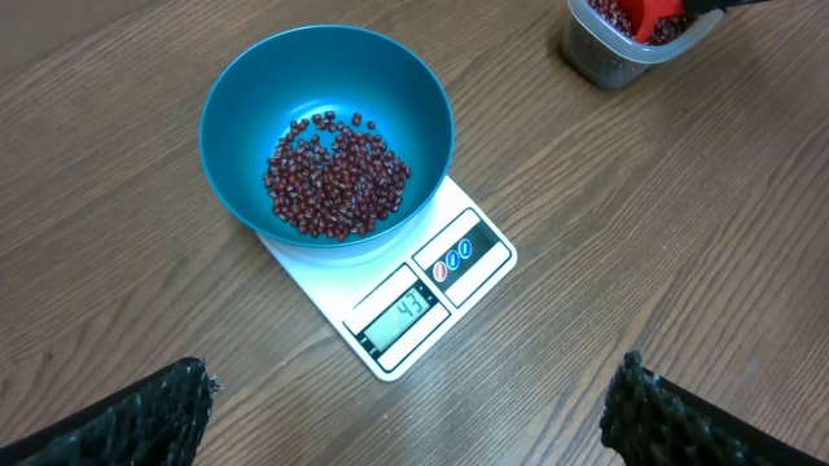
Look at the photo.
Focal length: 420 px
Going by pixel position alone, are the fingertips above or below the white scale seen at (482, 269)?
below
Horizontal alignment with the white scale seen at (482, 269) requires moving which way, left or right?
right
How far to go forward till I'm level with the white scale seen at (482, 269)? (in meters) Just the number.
0.227
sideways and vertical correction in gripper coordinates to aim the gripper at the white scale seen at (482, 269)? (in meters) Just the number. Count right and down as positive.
(0.054, 0.106)
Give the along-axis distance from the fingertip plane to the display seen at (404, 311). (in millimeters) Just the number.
196
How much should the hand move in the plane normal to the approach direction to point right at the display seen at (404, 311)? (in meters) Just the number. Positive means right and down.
(-0.009, 0.125)
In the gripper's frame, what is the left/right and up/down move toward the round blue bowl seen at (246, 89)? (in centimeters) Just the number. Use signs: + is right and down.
(-12.3, -3.3)
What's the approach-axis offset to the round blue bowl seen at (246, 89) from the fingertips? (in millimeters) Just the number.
246
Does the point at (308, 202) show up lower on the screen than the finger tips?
no
